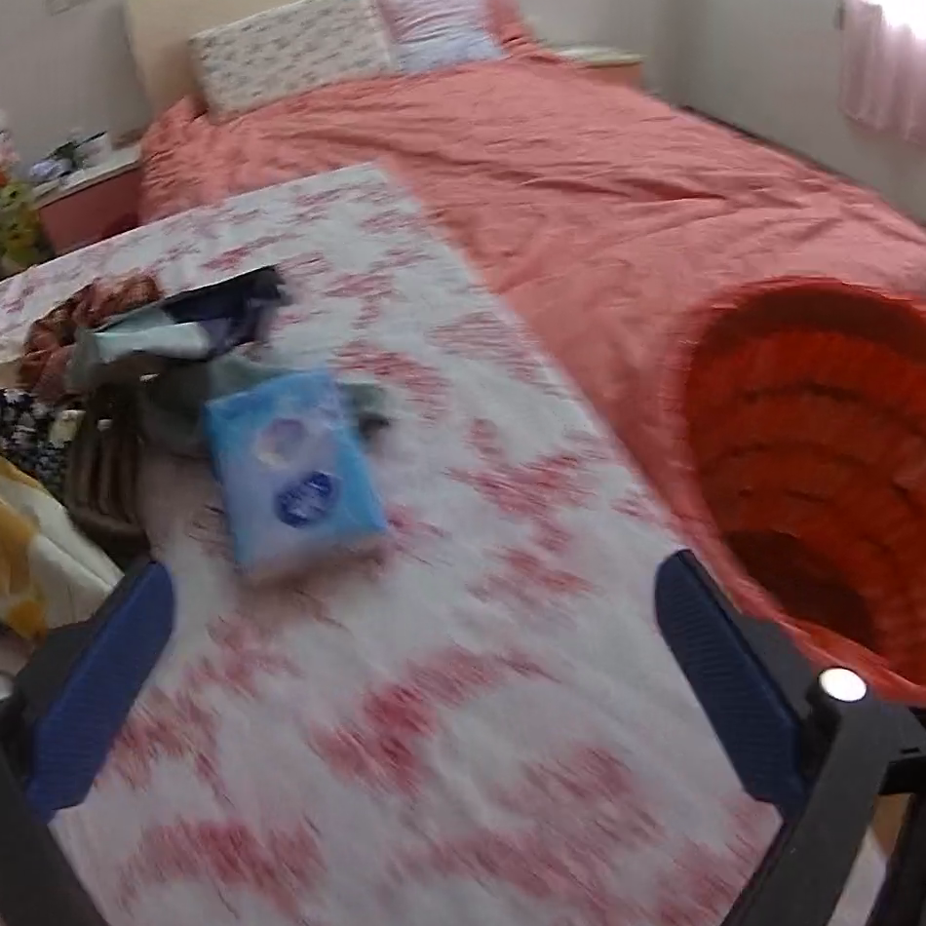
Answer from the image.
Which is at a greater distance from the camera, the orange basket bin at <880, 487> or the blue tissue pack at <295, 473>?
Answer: The farther one is the orange basket bin.
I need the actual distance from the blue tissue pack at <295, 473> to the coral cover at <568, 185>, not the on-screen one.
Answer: Approximately 101.2 cm.
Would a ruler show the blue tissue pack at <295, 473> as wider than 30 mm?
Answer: yes
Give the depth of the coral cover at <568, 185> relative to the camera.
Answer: About 105.4 cm from the camera.
